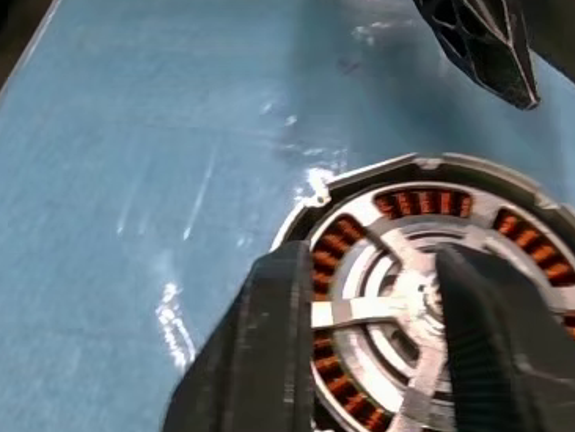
Input: What is the depth value of the surface at 428,413? A rough figure will do.
Output: 142 millimetres
Input: What's the straight distance from the surface at 25,358 over to the rotor at 376,299? A rough figure will do.
Output: 104 millimetres
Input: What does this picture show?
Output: A round metal motor part with spokes and copper-coloured windings sits on a scuffed blue surface, with dark gripper fingers in front of it and a black object at the top right.
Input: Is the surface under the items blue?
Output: Yes, it's blue.
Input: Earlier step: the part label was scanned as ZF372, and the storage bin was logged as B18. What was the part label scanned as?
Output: ZF372
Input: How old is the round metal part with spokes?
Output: Can't tell from the photo.
Input: Report the depth value at the rotor at 376,299. A rough figure will do.
Output: 154 millimetres
Input: Estimate the camera's range to the surface at 54,302. A rough figure will do.
Output: 192 millimetres
